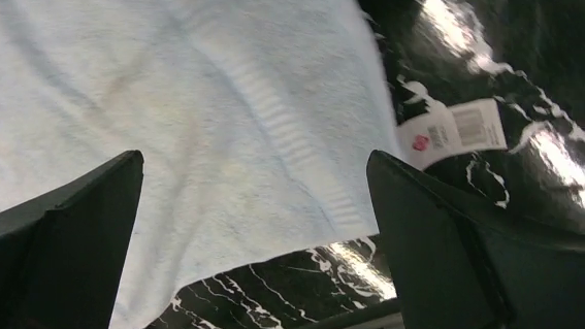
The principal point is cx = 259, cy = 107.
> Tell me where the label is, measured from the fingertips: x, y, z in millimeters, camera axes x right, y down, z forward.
(102, -7, 61)
